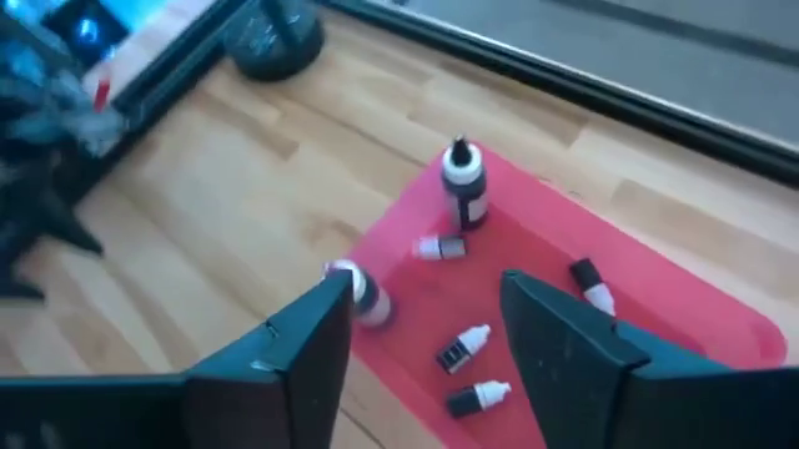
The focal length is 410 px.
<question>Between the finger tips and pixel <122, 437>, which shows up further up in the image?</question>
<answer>The finger tips.</answer>
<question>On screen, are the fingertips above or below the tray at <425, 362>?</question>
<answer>Above.</answer>
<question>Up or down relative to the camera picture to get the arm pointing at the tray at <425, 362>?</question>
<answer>Down.</answer>
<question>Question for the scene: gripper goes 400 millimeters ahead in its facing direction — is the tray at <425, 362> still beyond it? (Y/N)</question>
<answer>N.</answer>
